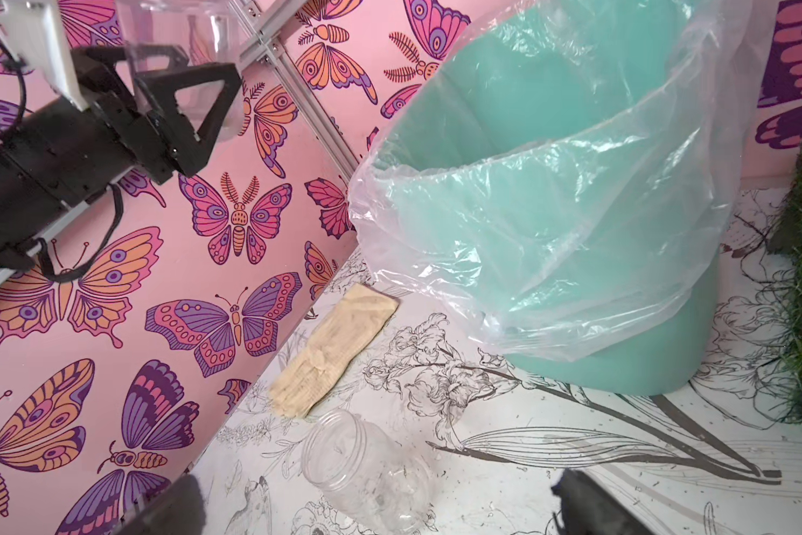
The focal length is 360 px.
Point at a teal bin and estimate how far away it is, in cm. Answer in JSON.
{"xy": [544, 187], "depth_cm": 17.7}
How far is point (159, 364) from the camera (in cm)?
65.4
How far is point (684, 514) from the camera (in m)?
0.258
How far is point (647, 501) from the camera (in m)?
0.274
